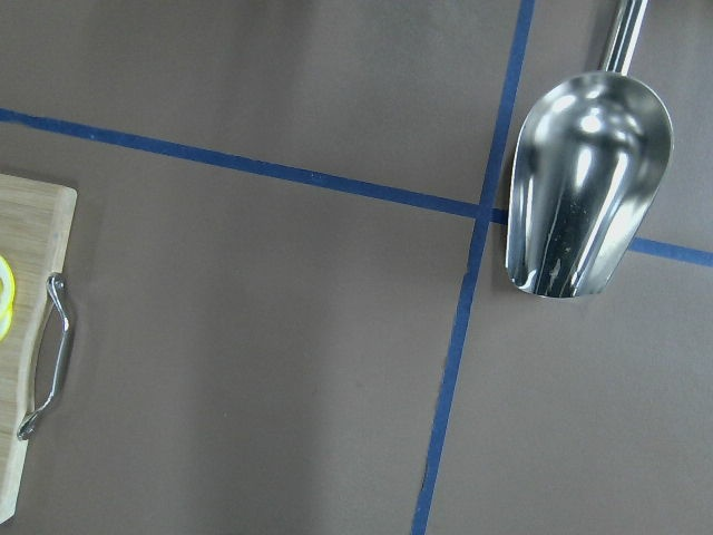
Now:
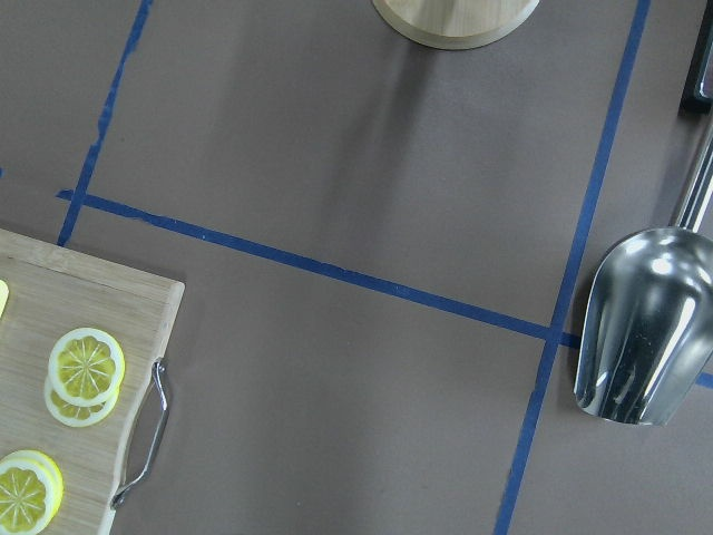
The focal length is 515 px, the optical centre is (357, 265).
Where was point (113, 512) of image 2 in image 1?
[23, 442]
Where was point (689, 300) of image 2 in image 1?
[621, 156]
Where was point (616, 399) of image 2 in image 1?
[551, 274]
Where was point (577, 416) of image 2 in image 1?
[513, 295]
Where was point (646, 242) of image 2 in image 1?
[574, 97]
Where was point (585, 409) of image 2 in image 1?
[520, 287]
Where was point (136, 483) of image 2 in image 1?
[44, 410]
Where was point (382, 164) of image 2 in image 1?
[286, 39]
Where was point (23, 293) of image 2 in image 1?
out of view
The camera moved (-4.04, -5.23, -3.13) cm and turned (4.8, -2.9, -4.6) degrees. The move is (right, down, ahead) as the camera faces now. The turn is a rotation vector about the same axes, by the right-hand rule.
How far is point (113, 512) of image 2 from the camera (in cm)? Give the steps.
Match in image 1: (23, 442)
Lens distortion: small
Without the rotation = (23, 442) rotated by (-4.8, 2.9, 4.6) degrees = (35, 458)
Shift in x = 35 - 113 = -78 px
Pixels from centre = 35 - 357 = -322 px
Depth = (focal length * move right - pixels from centre * move ahead) / shift = (515 * (-4.04) - (-322) * (-3.13)) / (-78) = (-2080.6 - 1007.86) / (-78) = -3088.46 / (-78) = 39.6 cm
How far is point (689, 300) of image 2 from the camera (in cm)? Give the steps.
Match in image 1: (621, 156)
Lens distortion: small
Without the rotation = (621, 156) rotated by (-4.8, 2.9, 4.6) degrees = (658, 221)
Shift in y = 221 - 300 = -79 px
Pixels from centre = 221 - 265 = -44 px
Depth = (focal length * move down - pixels from centre * move ahead) / shift = (515 * (-5.23) - (-44) * (-3.13)) / (-79) = (-2693.45 - 137.72) / (-79) = -2831.17 / (-79) = 35.8 cm
